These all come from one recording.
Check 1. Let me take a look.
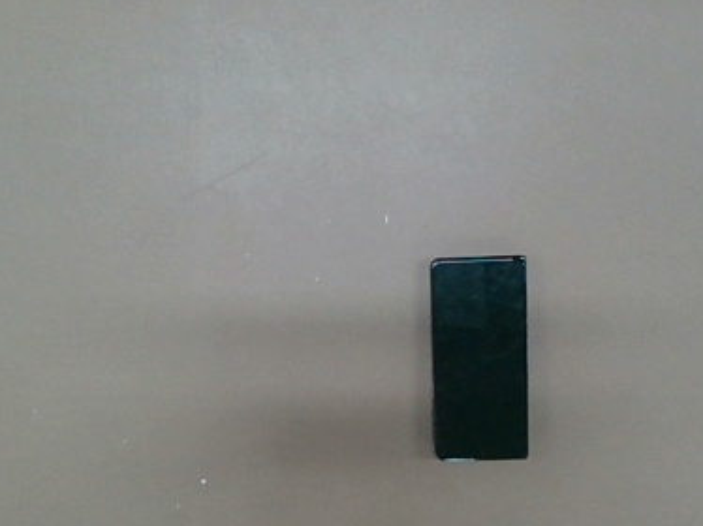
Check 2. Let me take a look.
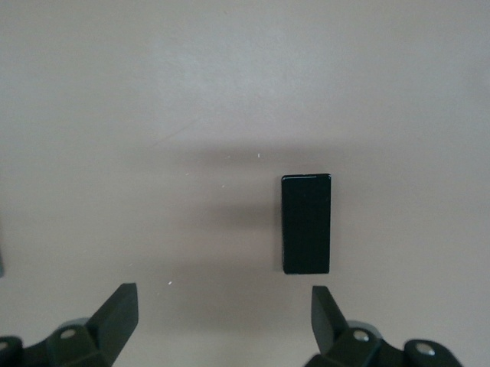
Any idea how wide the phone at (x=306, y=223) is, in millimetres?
75 millimeters

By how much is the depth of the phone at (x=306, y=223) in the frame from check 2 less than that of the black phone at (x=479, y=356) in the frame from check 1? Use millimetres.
108 millimeters

